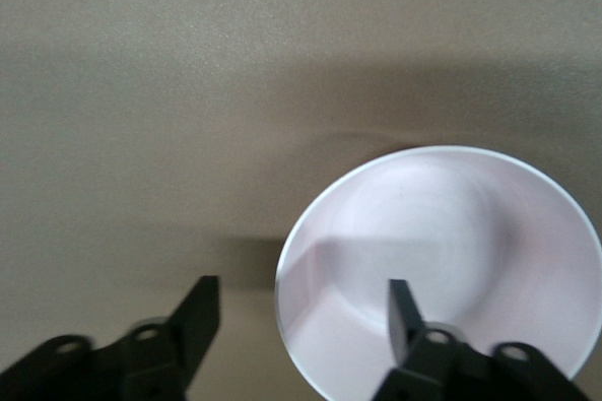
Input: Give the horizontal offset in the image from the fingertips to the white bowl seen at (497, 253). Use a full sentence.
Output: Compared with the fingertips, the white bowl seen at (497, 253) sits off to the side by 8.7 centimeters right.
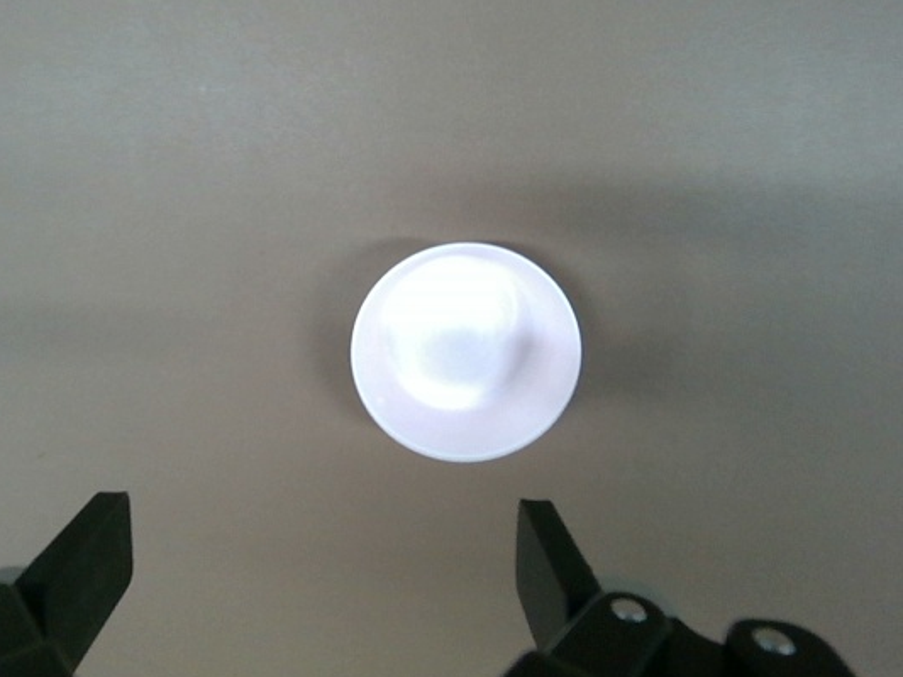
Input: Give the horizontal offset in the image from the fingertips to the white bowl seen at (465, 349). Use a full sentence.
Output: Compared with the fingertips, the white bowl seen at (465, 349) sits off to the side by 6.7 centimeters right.
